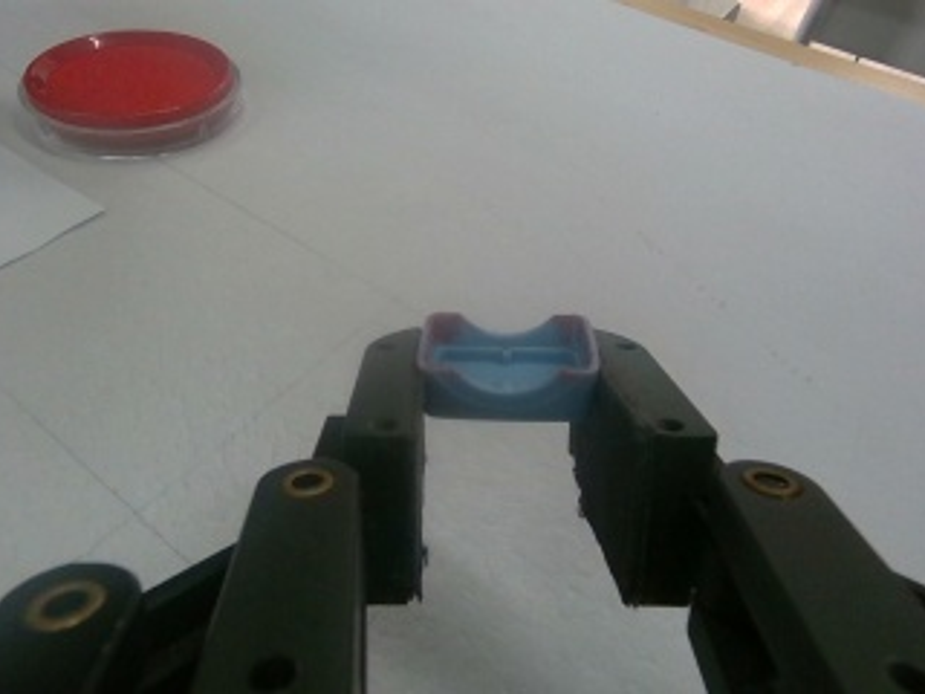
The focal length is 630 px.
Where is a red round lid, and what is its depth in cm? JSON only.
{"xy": [114, 79], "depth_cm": 24.3}
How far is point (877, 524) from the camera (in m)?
0.16
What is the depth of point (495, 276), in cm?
20.5
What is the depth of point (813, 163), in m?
0.28
